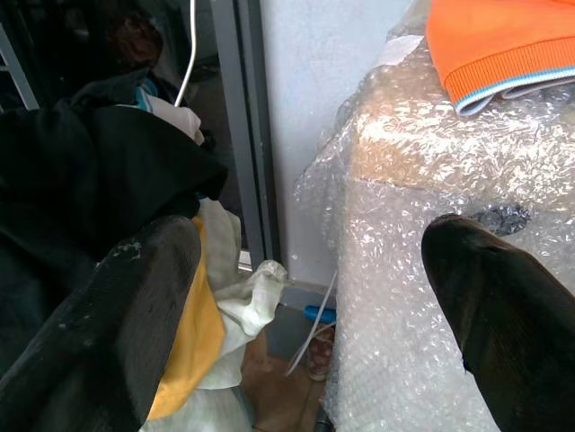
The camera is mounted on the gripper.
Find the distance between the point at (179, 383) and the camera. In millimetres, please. I'd say 287 millimetres.
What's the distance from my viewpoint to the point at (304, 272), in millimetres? Roughly 1051 millimetres.
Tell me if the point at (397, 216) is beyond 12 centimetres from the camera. Yes.
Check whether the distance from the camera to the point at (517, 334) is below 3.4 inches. Yes.
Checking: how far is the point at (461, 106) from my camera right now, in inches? Maybe 7.6 inches.
